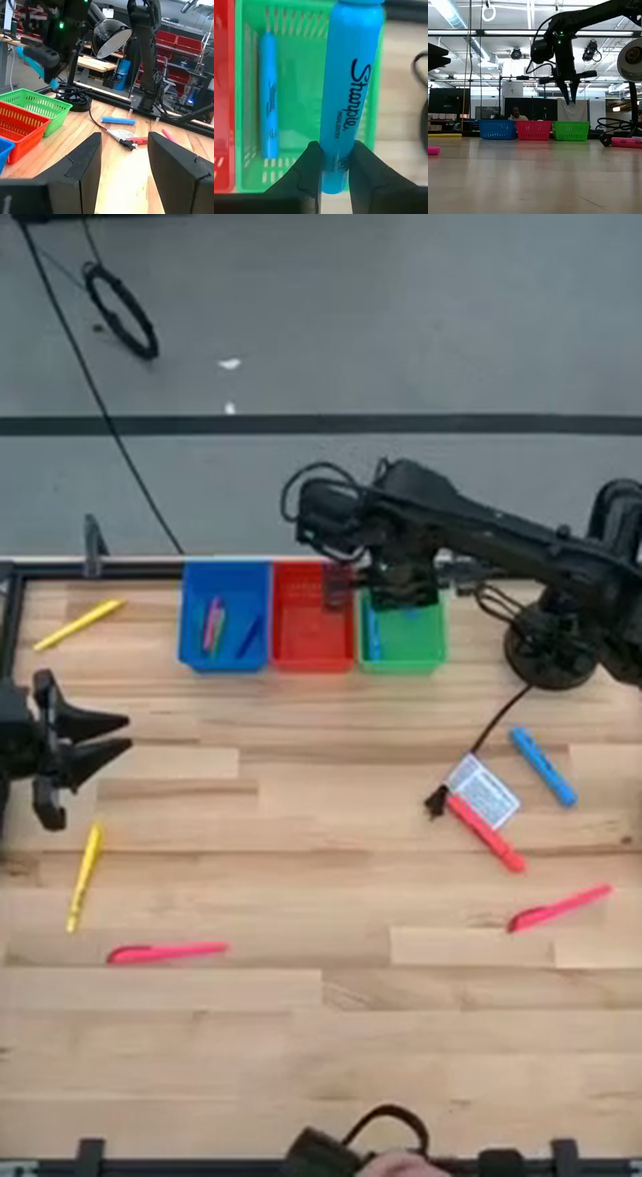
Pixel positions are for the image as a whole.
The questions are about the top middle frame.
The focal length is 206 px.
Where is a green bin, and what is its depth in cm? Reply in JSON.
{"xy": [301, 75], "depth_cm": 21.3}
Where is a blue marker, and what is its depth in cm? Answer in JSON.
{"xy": [348, 96], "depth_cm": 7.6}
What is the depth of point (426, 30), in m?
0.229
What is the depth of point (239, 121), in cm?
15.6
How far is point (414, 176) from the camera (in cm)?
25.2
